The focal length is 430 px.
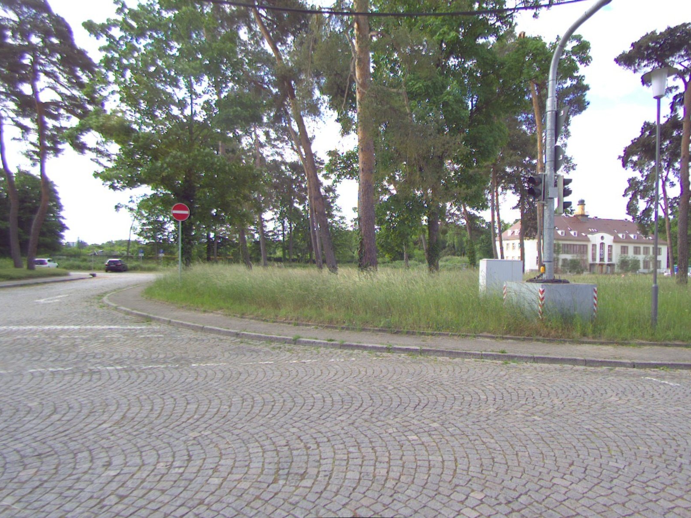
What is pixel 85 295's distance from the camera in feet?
58.3

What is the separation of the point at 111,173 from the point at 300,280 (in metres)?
10.1

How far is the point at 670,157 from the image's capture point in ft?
64.7

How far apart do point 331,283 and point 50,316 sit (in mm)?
7173

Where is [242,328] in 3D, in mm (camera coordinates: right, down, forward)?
(-2276, 1475, 9471)

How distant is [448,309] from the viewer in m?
9.80

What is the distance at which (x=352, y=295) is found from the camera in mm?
10422

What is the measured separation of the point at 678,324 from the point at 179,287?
14.1 m

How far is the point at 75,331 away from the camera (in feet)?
29.8

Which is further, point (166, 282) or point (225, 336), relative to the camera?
point (166, 282)

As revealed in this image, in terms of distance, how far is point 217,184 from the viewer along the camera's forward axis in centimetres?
1903

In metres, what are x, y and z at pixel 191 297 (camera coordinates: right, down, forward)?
(-4.79, 1.14, 13.40)

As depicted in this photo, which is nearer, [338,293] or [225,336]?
[225,336]

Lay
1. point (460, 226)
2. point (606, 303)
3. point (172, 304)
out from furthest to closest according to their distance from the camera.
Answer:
point (460, 226) → point (172, 304) → point (606, 303)

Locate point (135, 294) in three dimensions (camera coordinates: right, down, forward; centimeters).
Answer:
(-823, 135, 1702)

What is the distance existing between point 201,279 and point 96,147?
1083 inches

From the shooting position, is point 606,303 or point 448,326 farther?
point 606,303

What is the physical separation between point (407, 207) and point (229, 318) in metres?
12.3

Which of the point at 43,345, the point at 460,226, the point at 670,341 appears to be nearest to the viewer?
the point at 43,345

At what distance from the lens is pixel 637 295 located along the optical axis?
11.2 m

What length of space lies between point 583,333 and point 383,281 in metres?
4.76

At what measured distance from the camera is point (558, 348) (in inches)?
301

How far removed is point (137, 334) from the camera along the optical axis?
8.98 meters
